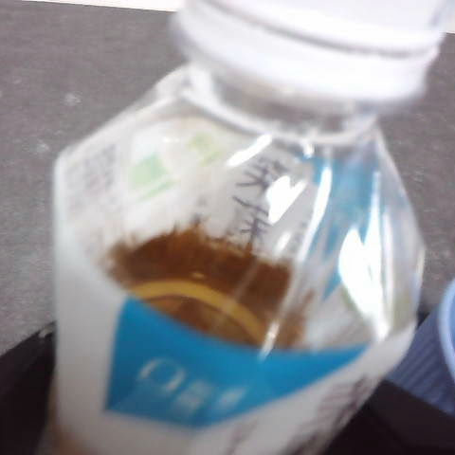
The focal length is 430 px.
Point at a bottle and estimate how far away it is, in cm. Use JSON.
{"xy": [205, 269], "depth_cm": 22.8}
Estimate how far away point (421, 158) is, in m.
0.388
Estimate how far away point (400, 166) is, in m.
0.378
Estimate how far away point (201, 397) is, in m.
0.063
